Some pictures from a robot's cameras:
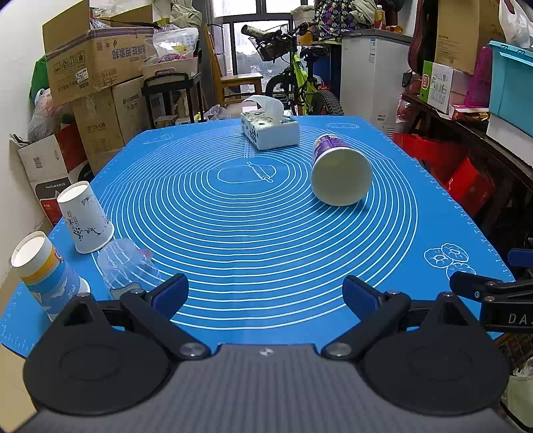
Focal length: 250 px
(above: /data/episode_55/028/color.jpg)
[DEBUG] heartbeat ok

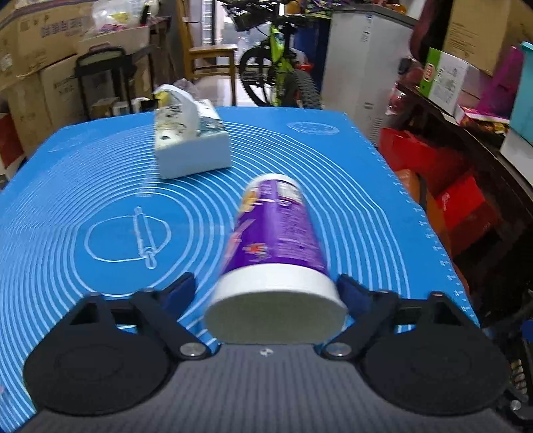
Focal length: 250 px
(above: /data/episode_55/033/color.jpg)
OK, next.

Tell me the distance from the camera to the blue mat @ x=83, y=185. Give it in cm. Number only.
27.1
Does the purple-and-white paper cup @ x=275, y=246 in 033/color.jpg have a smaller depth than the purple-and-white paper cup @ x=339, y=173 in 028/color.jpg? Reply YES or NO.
YES
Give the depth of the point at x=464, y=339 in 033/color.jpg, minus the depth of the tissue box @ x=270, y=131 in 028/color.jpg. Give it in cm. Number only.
-40.6
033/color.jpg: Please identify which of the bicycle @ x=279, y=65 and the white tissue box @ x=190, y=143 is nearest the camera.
white tissue box
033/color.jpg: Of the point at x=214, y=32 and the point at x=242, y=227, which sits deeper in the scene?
point at x=214, y=32
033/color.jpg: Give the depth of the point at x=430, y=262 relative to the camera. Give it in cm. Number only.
21.7
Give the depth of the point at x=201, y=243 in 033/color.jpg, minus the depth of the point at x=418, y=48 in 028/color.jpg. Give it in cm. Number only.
-65.2
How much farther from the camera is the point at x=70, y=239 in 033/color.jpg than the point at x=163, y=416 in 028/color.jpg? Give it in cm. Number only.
17.4
